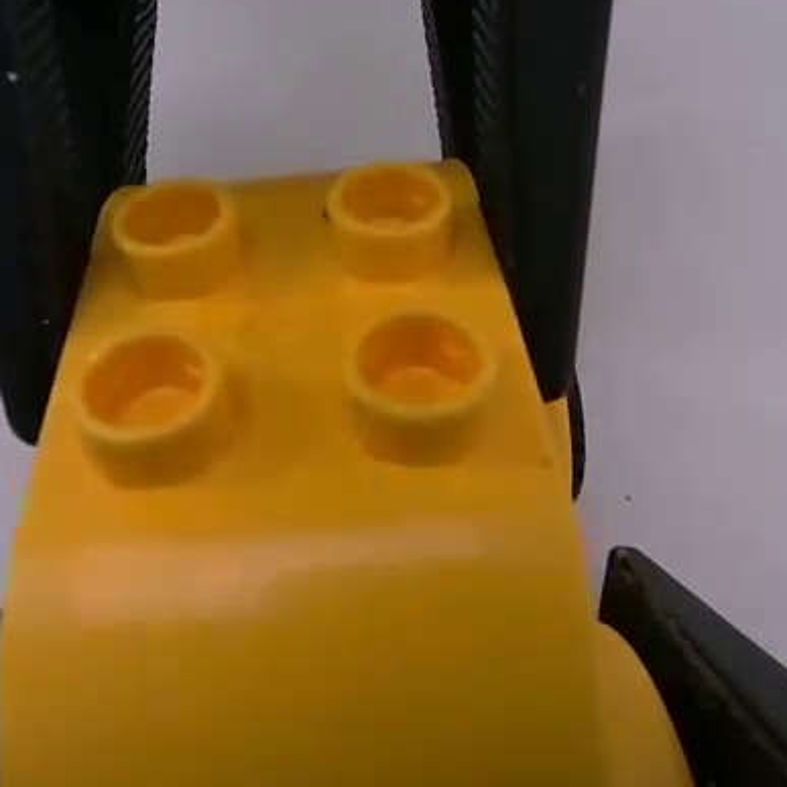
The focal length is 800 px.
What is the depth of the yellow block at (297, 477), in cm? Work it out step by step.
True size ≈ 3.8 cm
Edges: (33, 481), (568, 473)
Size in pixels = sqrt((568 - 33)^2 + (481 - 473)^2) = 535 px
Distance from the camera = focal length * true size / size in pixels = 800 * 3.8 / 535 = 5.7 cm
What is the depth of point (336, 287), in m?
0.067
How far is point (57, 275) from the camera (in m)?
0.067
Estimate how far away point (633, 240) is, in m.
0.144
